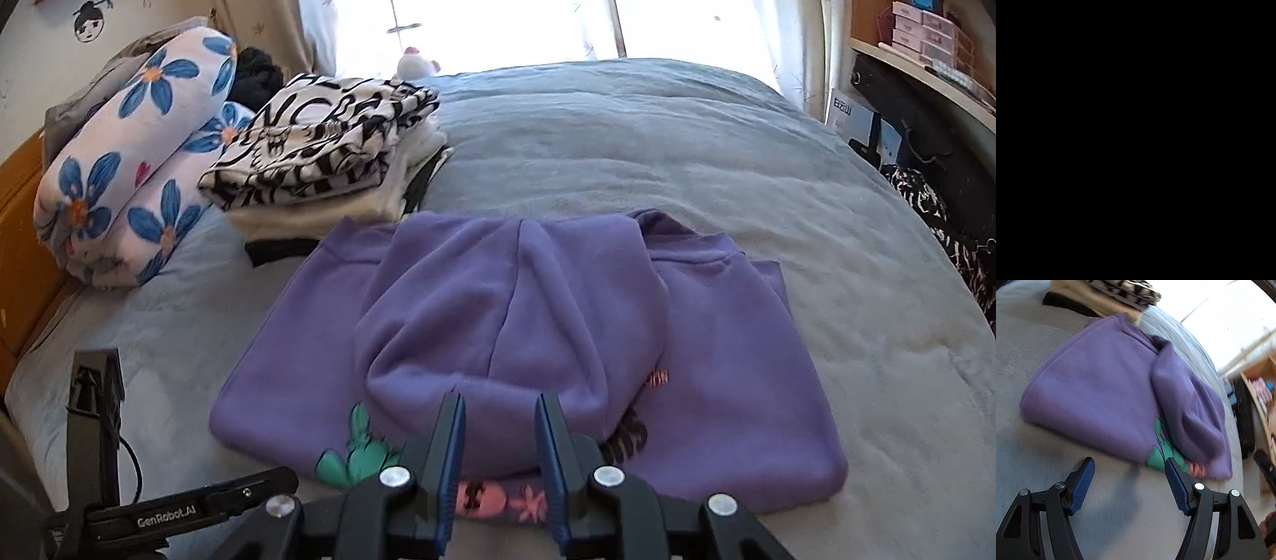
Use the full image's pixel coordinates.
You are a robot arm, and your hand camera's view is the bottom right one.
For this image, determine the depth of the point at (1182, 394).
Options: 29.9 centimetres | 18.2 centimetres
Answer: 18.2 centimetres
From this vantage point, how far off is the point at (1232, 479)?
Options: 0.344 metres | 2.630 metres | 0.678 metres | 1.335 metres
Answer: 0.344 metres
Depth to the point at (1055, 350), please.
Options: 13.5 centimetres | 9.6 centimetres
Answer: 13.5 centimetres
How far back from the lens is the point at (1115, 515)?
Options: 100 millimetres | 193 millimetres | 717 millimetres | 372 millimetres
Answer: 100 millimetres
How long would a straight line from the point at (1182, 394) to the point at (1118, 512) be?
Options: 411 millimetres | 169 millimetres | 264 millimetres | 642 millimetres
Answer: 169 millimetres
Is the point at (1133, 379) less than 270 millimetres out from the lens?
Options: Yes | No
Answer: Yes
